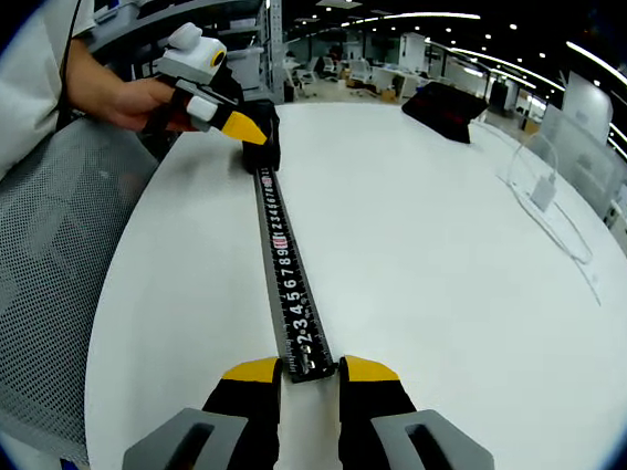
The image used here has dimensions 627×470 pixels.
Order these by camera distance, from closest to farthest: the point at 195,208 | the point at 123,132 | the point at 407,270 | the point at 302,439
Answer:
the point at 302,439 → the point at 407,270 → the point at 195,208 → the point at 123,132

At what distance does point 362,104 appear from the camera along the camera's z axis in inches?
22.07

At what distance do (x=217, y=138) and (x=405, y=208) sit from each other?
1.122 feet

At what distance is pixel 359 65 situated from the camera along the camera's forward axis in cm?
358.2

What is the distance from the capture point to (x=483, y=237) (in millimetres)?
206

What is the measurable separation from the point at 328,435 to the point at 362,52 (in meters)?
6.118

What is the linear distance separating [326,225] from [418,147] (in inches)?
10.40

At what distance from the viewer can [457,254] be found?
188mm

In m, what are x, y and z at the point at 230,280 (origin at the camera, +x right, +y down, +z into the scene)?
(-0.062, 0.034, 0.166)

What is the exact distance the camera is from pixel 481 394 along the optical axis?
0.328 feet

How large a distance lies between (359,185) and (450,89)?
48.0cm

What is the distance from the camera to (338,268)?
17.7 cm

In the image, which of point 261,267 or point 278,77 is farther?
point 278,77

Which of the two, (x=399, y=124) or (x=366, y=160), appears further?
(x=399, y=124)

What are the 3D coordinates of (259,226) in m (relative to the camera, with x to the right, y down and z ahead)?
(-0.049, -0.008, 0.209)

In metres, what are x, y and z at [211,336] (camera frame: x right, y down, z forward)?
(-0.067, 0.067, 0.134)

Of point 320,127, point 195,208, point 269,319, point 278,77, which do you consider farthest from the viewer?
point 278,77

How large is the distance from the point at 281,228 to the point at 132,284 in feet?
0.473

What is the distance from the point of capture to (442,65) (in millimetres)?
3704

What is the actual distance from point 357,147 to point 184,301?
0.305 metres

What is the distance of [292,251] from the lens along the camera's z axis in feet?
0.575

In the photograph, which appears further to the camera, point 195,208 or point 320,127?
point 320,127

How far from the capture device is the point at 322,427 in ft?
0.317
